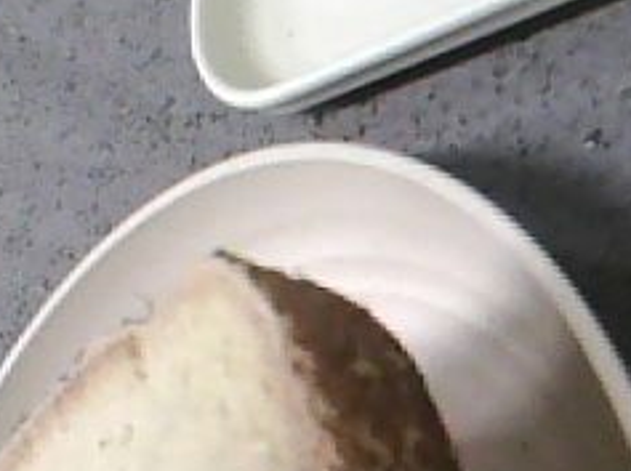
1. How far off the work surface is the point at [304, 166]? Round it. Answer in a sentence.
Relative to the work surface, the height of the point at [304, 166] is 0.03 meters.
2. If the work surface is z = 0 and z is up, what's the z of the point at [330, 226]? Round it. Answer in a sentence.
Relative to the work surface, the height of the point at [330, 226] is 0.02 meters.
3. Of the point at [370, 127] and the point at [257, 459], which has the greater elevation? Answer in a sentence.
Of the point at [370, 127] and the point at [257, 459], the point at [257, 459] is higher.
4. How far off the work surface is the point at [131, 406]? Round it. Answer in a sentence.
Relative to the work surface, the height of the point at [131, 406] is 0.06 meters.
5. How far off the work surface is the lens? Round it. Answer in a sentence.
The lens's height over the work surface is 0.15 meters.
